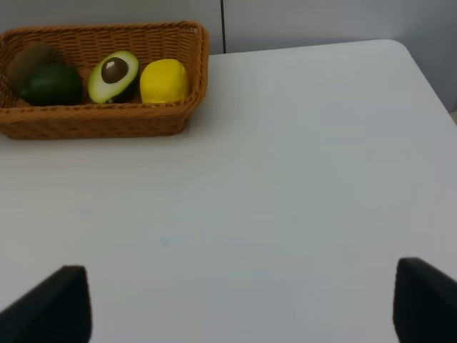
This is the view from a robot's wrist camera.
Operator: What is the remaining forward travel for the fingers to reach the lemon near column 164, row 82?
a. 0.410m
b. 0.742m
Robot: a
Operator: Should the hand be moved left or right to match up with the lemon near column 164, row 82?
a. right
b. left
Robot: b
